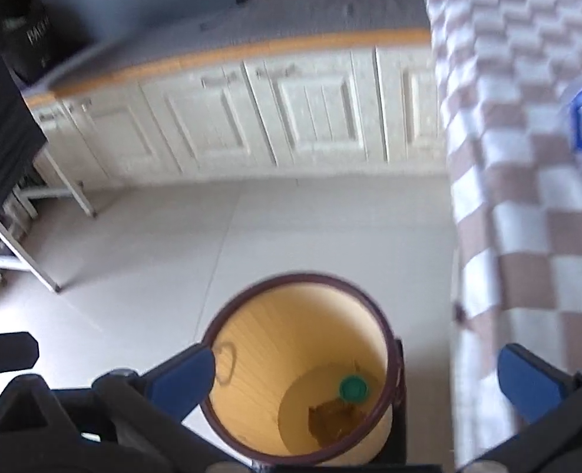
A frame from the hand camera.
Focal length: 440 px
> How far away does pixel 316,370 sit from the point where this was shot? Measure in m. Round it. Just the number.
0.73
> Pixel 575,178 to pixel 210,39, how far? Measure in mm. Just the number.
1007
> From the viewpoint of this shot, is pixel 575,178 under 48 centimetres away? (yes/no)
yes
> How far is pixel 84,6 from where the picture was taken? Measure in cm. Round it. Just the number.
119
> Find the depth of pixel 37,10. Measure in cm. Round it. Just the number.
117
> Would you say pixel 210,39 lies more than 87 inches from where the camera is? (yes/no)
no
